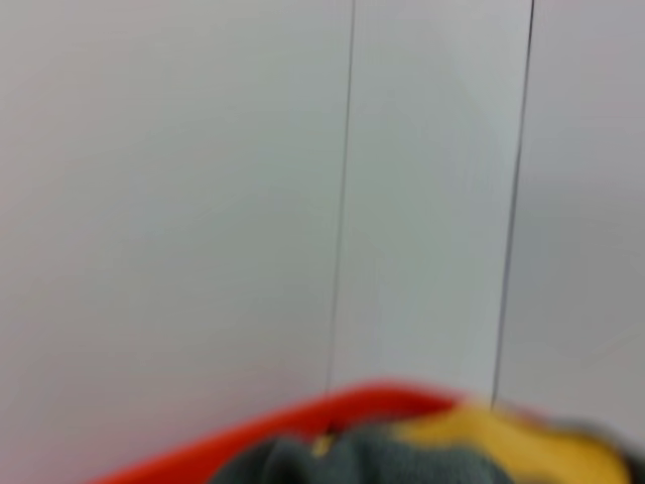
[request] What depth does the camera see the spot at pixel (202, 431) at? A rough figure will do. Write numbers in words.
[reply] three hundred sixty-nine millimetres
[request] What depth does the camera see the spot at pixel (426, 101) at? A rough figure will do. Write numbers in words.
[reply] five hundred seventy-three millimetres
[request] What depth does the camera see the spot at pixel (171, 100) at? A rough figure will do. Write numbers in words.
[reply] three hundred twenty-seven millimetres
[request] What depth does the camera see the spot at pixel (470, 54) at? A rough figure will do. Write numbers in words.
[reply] six hundred forty-two millimetres
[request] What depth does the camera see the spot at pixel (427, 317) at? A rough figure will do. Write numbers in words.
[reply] six hundred five millimetres
